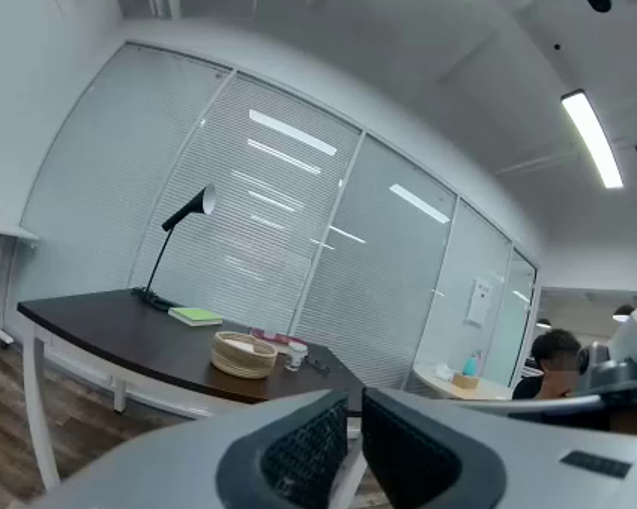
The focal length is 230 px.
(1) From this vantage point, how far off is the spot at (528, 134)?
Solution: 188cm
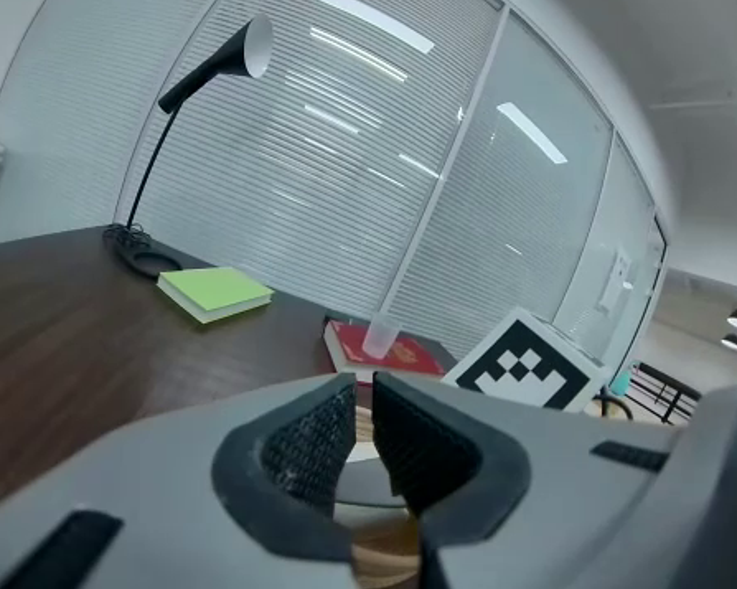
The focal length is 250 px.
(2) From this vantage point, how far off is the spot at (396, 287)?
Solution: 95cm
